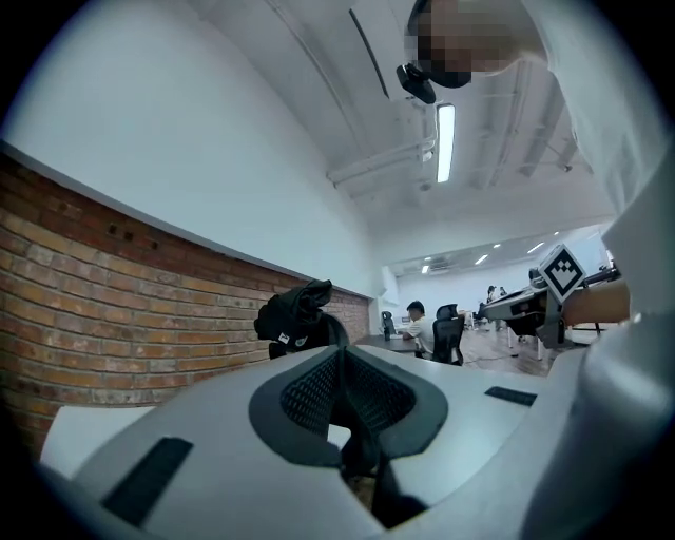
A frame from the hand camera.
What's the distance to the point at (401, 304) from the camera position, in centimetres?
557.7 cm
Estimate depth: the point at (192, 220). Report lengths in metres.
0.475 m
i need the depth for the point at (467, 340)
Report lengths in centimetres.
323.7 cm
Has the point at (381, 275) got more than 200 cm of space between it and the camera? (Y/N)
Y
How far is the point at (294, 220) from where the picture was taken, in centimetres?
109.8 cm
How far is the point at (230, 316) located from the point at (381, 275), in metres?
2.621 m
